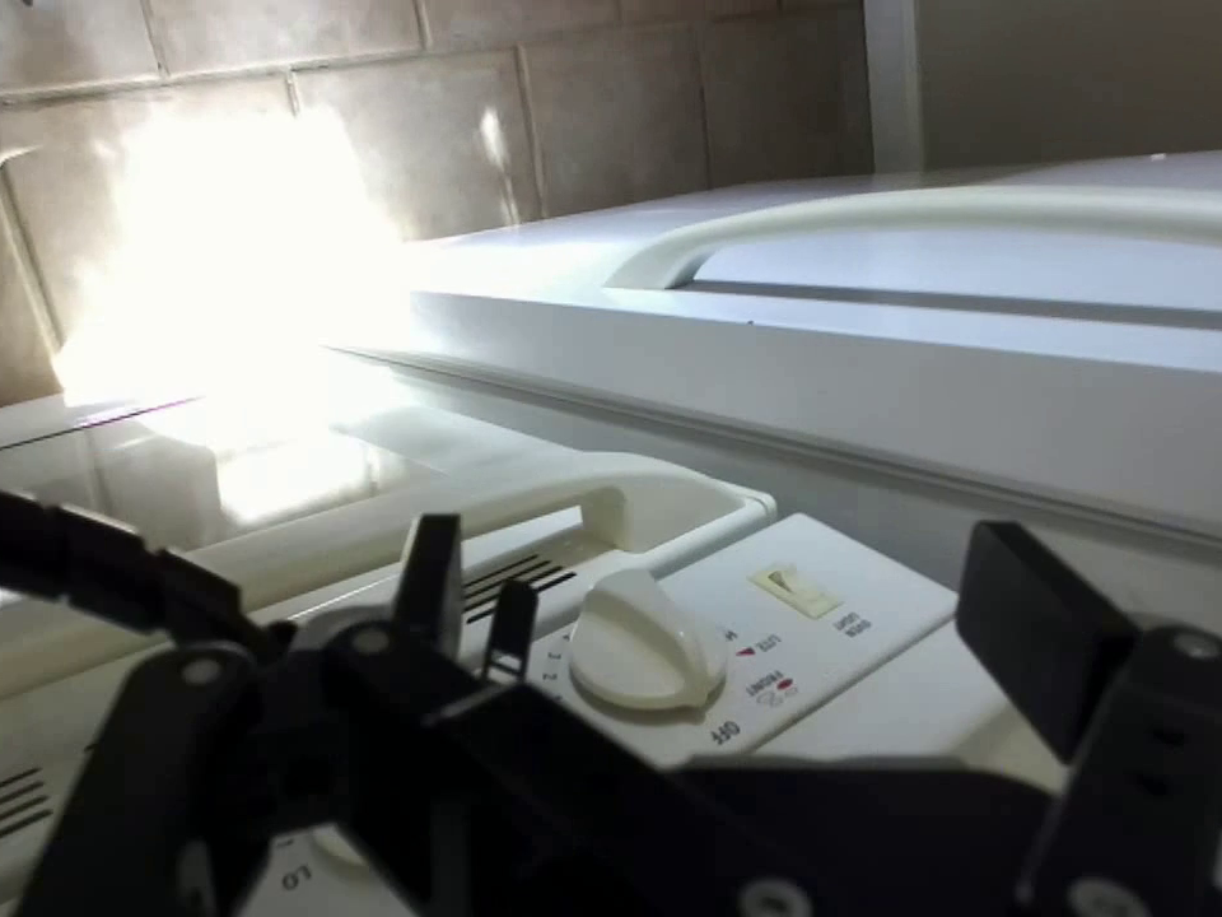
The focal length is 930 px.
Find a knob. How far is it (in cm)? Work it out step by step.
Location: (643, 643)
Edge pixels: (582, 605), (706, 704)
Size in pixels = √((706 − 582)² + (704 − 605)²) = 159 px
Physical size ≈ 5.1 cm
Distance from the camera = focal length × physical size / size in pixels = 930 × 5.1 / 159 = 29.8 cm
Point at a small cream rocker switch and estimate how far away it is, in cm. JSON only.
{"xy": [797, 590], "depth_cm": 34.0}
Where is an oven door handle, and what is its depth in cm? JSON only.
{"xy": [532, 493], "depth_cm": 34.5}
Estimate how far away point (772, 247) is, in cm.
48.7
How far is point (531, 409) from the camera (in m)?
0.626
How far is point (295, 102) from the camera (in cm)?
105.1
